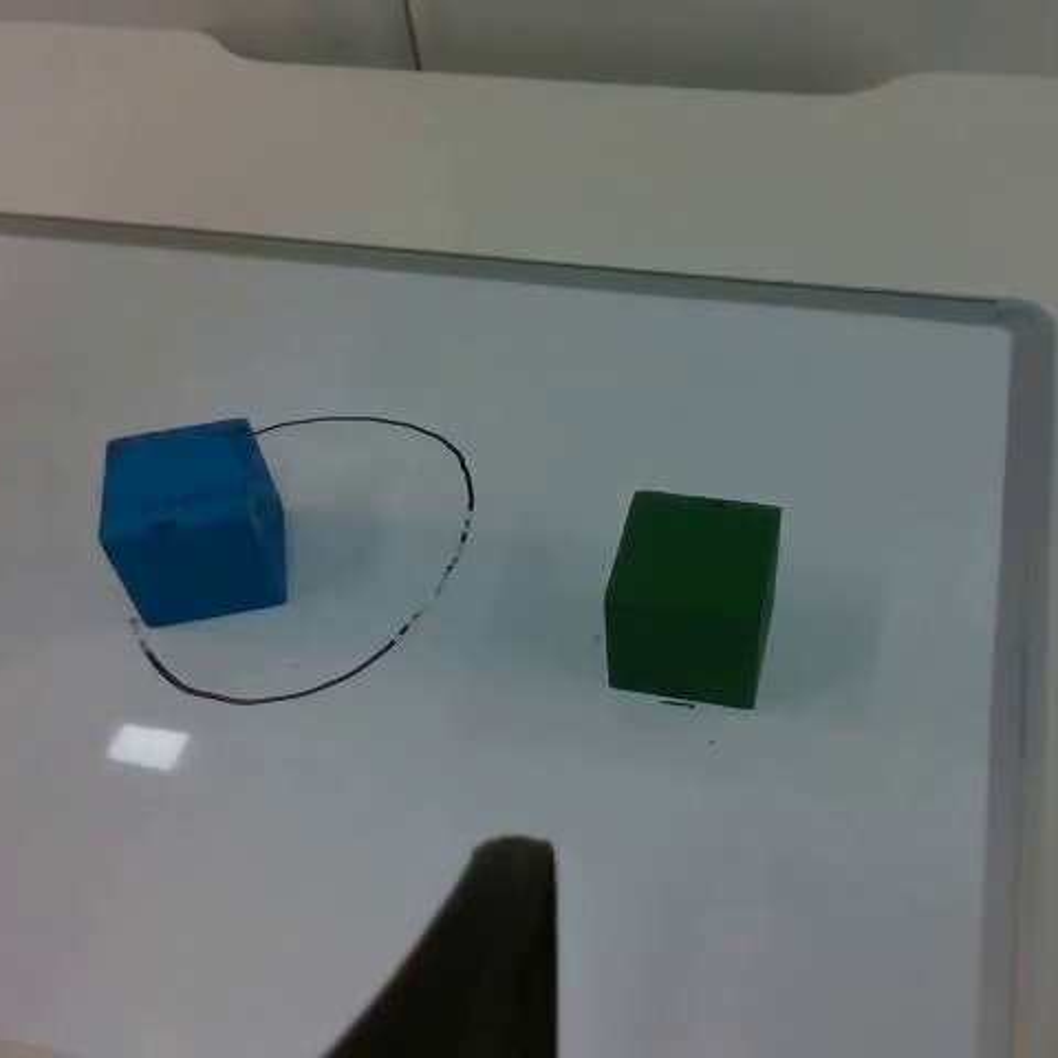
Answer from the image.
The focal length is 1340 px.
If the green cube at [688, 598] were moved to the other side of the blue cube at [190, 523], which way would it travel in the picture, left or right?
left
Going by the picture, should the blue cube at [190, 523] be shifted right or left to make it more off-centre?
left
